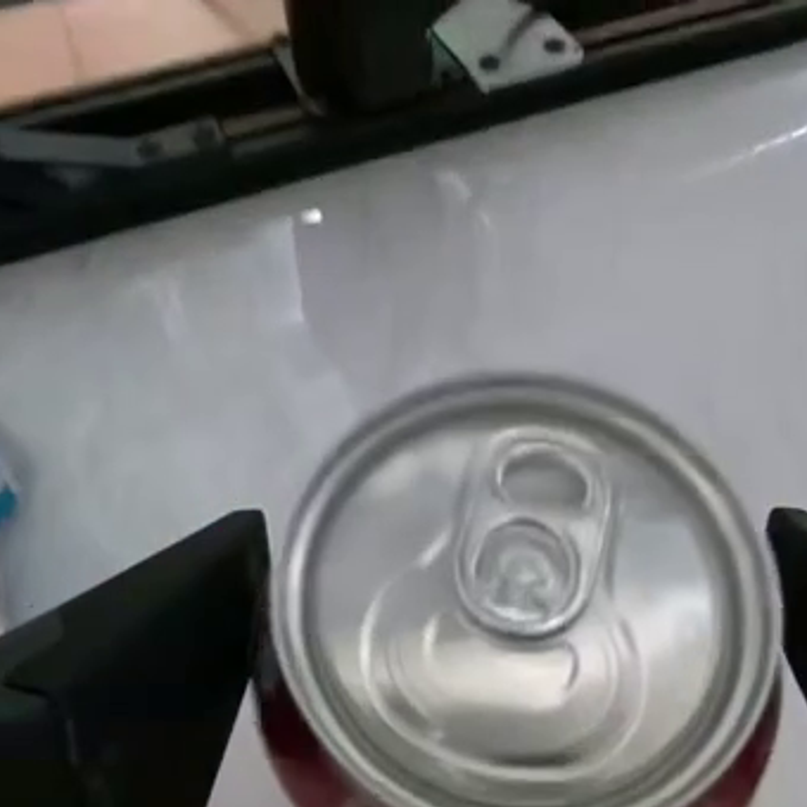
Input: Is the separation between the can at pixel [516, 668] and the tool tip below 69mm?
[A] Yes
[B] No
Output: [A]
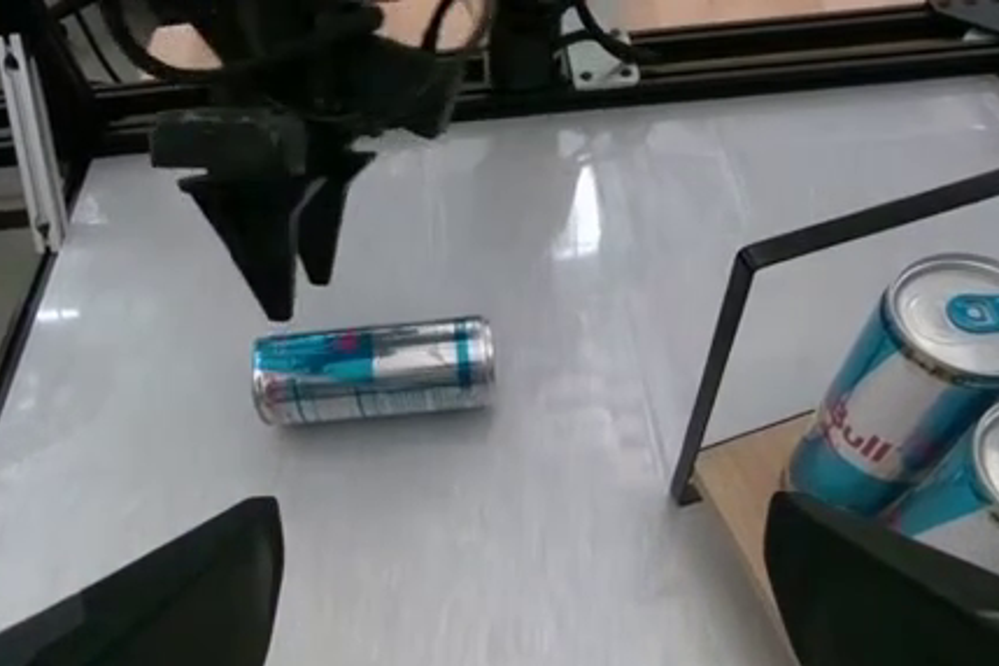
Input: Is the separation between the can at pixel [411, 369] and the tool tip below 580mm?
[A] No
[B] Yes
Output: [B]
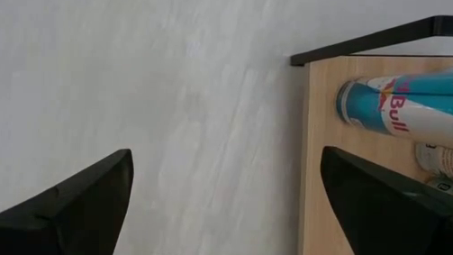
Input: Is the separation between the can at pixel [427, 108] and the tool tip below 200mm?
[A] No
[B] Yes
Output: [B]
